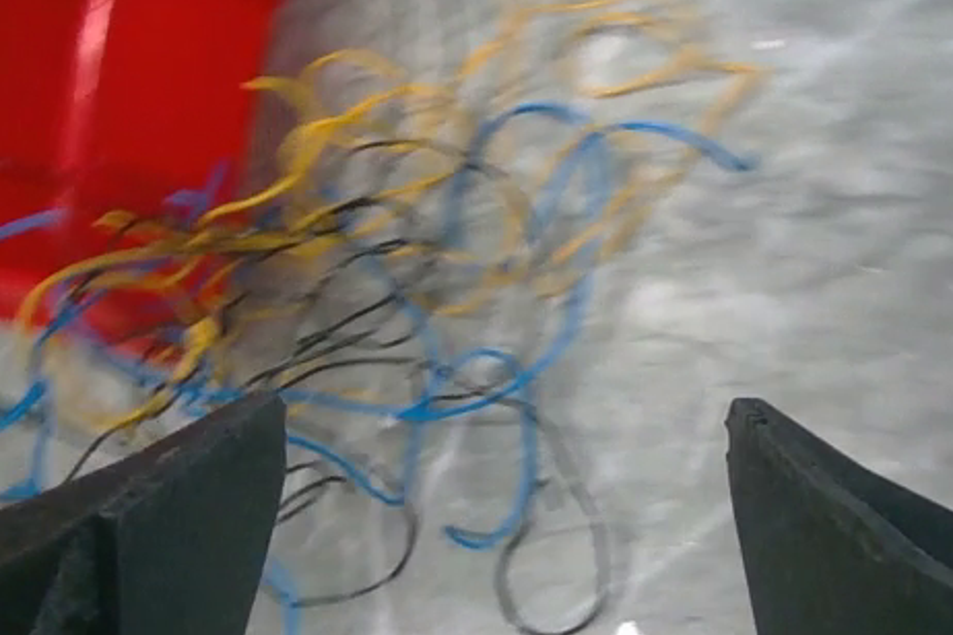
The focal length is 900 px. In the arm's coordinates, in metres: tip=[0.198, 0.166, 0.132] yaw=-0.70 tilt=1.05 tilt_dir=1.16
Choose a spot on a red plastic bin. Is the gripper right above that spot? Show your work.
Red plastic bin: at (85, 69)
Where the gripper would land: (710, 408)
Gap right in the picture ≈ -0.172 m
Gap up in the picture ≈ 0.105 m
Picture right, in the arm's axes = (cos(yaw), sin(yaw)) = (cos(-0.70), sin(-0.70)) = (0.765, -0.644)
Picture up, in the arm's axes = (-sin(yaw), cos(yaw)) = (0.644, 0.765)
Move = gap right × picture right + gap up × picture up = -0.172 × (0.765, -0.644) + 0.105 × (0.644, 0.765) = (-0.064, 0.191) m
Goal = tip + move = (0.198, 0.166) + (-0.064, 0.191) = (0.134, 0.357) m
Distance to move = √((-0.064)² + 0.191²) = 0.201 m
Lined up (within 0.02 m)? 0.201 ≥ 0.02, so no
